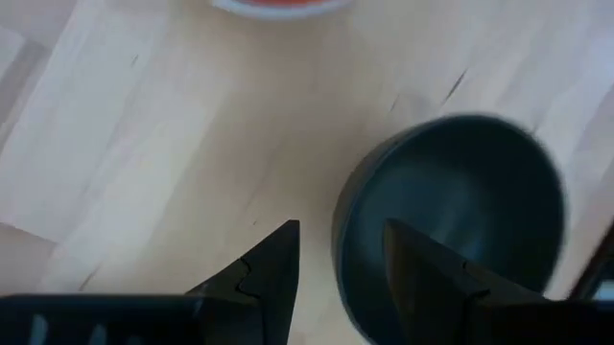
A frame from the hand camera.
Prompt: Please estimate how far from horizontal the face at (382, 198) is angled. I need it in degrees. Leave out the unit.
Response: 4

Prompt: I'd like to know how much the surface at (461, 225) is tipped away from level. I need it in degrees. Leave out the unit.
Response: 33

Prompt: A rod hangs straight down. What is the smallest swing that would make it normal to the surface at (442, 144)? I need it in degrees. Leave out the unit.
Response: 56

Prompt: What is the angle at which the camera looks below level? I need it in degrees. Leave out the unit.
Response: 73

